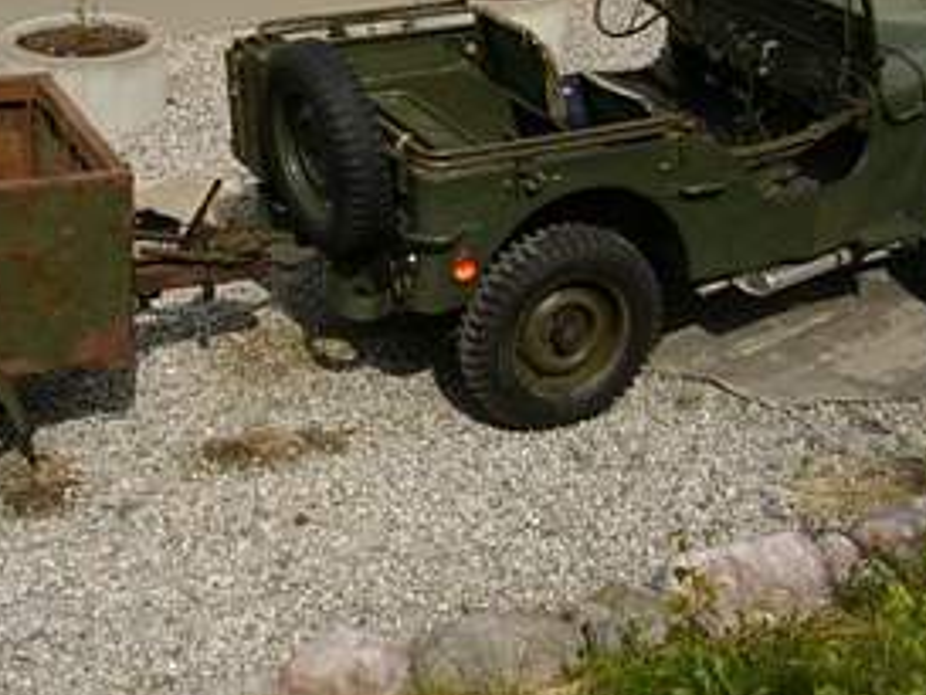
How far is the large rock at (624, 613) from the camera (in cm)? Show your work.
Edge pixels: (576, 616), (671, 616)
True span ≈ 28.2 cm
Span in the image = 671 − 576 = 95 px
Focal length ≈ 1800 px
Distance = focal length × true span ÷ span in the image = 1800 × 28.2 ÷ 95 = 534.3 cm
